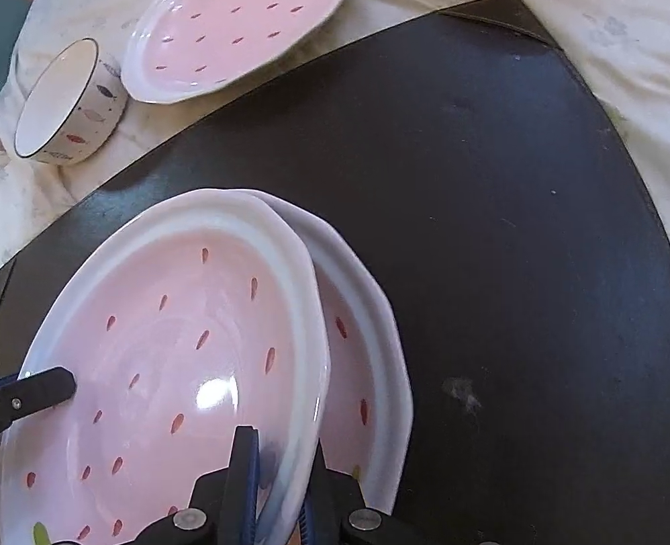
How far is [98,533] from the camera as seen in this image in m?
0.141

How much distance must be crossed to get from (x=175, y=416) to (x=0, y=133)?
1.533 feet

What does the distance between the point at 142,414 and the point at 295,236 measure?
0.114 metres

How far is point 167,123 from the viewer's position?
25.7 centimetres

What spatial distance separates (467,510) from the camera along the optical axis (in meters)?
0.140

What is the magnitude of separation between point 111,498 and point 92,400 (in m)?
0.055

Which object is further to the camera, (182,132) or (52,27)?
(52,27)

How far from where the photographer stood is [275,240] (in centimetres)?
13.8

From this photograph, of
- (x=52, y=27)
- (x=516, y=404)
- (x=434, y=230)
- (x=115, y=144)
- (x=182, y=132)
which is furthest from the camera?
(x=52, y=27)

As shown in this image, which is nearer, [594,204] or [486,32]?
[594,204]

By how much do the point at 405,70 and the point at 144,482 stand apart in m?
0.238

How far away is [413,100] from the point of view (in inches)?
7.57

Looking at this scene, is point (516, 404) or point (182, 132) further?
point (182, 132)

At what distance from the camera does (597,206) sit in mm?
149

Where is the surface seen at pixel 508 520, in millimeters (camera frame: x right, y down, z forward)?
(74, 94, 133)

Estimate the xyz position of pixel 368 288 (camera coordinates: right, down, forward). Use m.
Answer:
(0.011, 0.005, 0.143)

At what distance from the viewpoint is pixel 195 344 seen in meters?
0.171

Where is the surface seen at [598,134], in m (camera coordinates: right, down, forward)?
(0.122, -0.067, 0.154)

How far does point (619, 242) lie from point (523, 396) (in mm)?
76

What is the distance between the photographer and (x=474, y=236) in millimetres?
167

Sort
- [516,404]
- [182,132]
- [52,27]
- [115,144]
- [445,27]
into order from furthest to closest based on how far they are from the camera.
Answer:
[52,27]
[115,144]
[182,132]
[445,27]
[516,404]

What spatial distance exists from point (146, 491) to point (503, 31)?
0.288 m

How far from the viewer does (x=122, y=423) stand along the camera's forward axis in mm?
171
